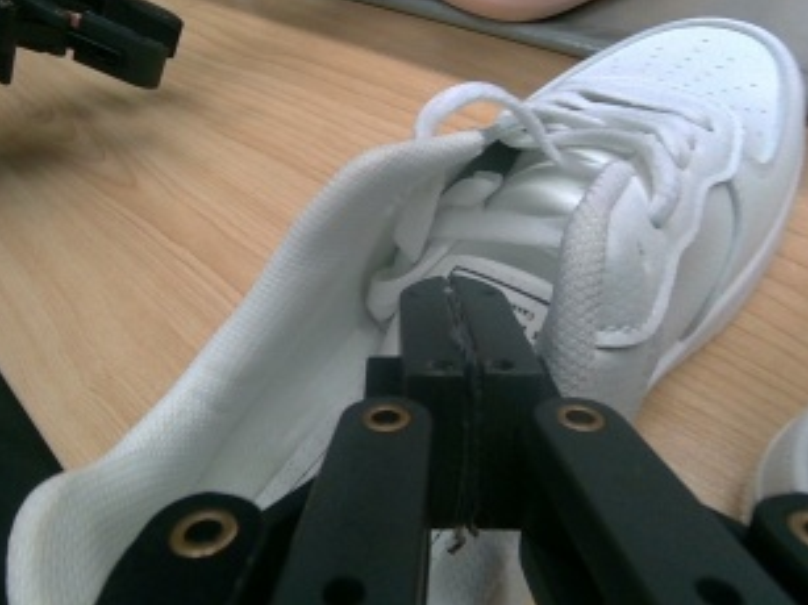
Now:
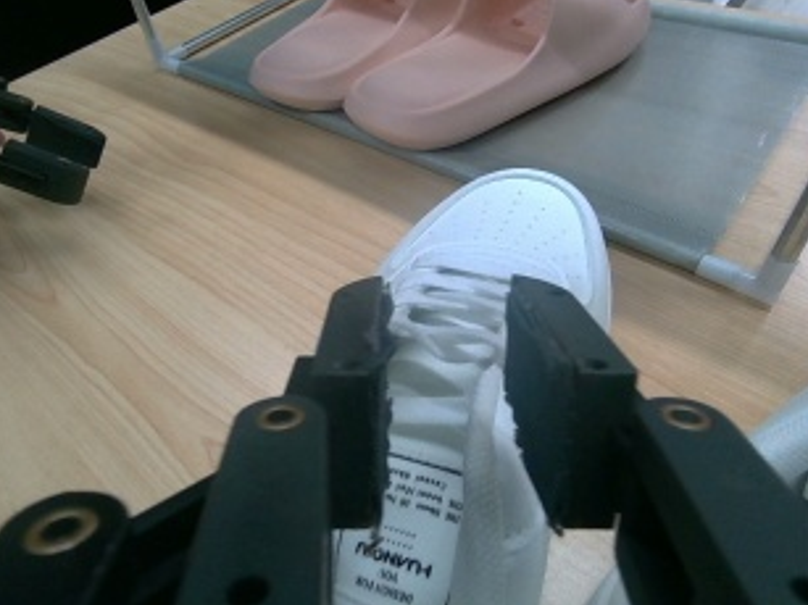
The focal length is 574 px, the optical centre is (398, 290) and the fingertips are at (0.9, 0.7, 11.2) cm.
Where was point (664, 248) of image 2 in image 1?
out of view
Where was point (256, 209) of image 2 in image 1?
[340, 92]
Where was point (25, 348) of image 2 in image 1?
[108, 229]
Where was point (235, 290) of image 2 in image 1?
[322, 167]
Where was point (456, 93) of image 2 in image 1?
out of view
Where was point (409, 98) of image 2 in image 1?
out of view
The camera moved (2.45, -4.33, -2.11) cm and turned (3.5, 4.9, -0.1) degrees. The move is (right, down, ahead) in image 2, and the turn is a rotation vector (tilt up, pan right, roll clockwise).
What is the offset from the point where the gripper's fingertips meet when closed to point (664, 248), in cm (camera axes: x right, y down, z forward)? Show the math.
Same point in image 1: out of view, so can't triangulate
Estimated depth ≈ 28.0 cm
Right of the camera = (x - centre x) · depth / focal length = (664 - 398) · 28.0 / 574 = 13.0 cm
Down from the camera = (y - centre y) · depth / focal length = (248 - 290) · 28.0 / 574 = -2.0 cm
From the fingertips = (right, down, depth) - fingertips = (13.0, -2.0, 28.0) - (0.9, 0.7, 11.2) = (12.1, -2.7, 16.8) cm
Would the fingertips close on that exact spot? no
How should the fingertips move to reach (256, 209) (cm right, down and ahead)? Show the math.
Same point in image 1: (340, 92)
Lens distortion: small
Corrected for the turn = (340, 92) rotated by (-3.5, -4.9, 0.1) degrees = (292, 128)
Shift in y = 128 - 209 = -81 px
Pixels from centre = 128 - 290 = -162 px
Depth = (focal length · move down - pixels from centre · move ahead) / shift = (574 · (-4.33) - (-162) · (-2.11)) / (-81) = (-2485.42 - 341.82) / (-81) = -2827.24 / (-81) = 34.9 cm
Right of the camera = (x - centre x) · depth / focal length = (256 - 398) · 34.9 / 574 = -8.6 cm
Down from the camera = (y - centre y) · depth / focal length = (209 - 290) · 34.9 / 574 = -4.9 cm
From the fingertips = (right, down, depth) - fingertips = (-8.6, -4.9, 34.9) - (0.9, 0.7, 11.2) = (-9.5, -5.6, 23.7) cm
Would the fingertips close on that exact spot? no
